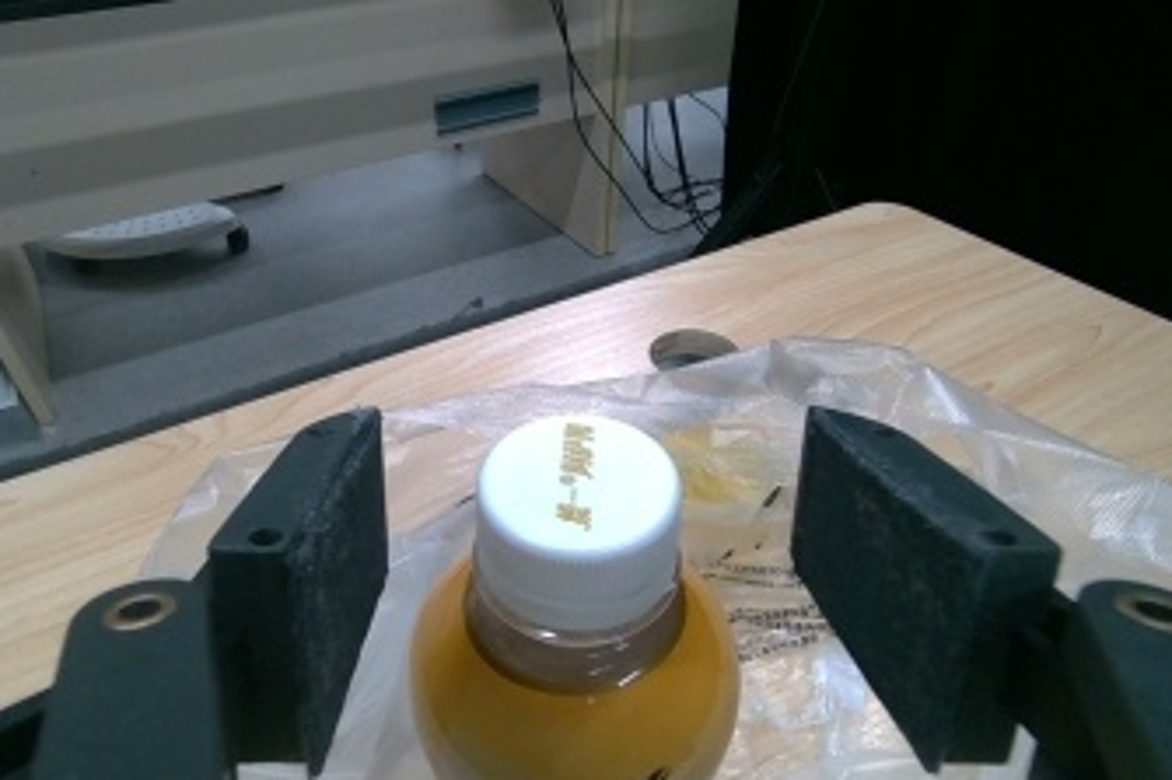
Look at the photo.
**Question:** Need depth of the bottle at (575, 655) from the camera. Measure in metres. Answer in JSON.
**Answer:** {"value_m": 0.110}

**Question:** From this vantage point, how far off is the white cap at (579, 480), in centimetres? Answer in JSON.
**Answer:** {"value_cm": 10.8}

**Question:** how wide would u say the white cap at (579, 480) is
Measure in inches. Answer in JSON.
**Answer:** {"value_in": 1.1}

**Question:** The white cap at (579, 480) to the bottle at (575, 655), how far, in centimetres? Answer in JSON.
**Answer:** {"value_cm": 2.6}

